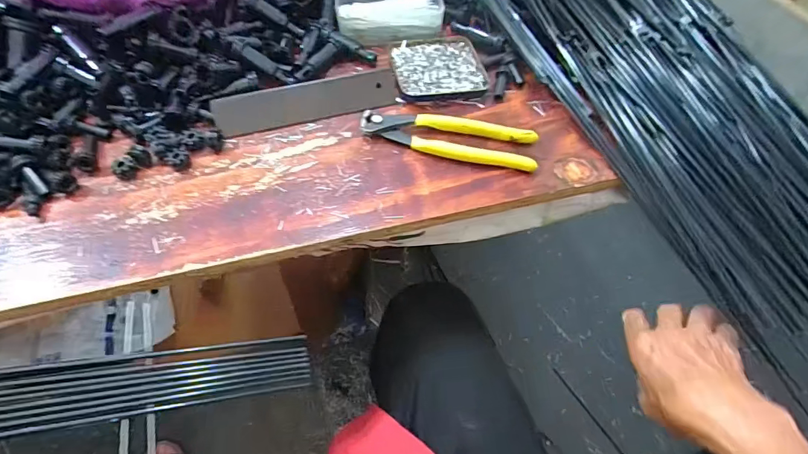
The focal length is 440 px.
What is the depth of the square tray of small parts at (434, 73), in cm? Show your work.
Opposite edges: (393, 73), (483, 65)
Actual span across the line of sight ≈ 10.0 cm
Apparent span = sqrt((483 - 393)^2 + (73 - 65)^2) = 90 px
Depth = focal length * actual span / apparent span = 440 * 10.0 / 90 = 48.9 cm
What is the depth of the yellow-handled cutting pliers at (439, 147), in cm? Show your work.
Opposite edges: (360, 130), (534, 160)
Actual span across the line of sight ≈ 16.9 cm
Apparent span = sqrt((534 - 360)^2 + (160 - 130)^2) = 177 px
Depth = focal length * actual span / apparent span = 440 * 16.9 / 177 = 42.0 cm
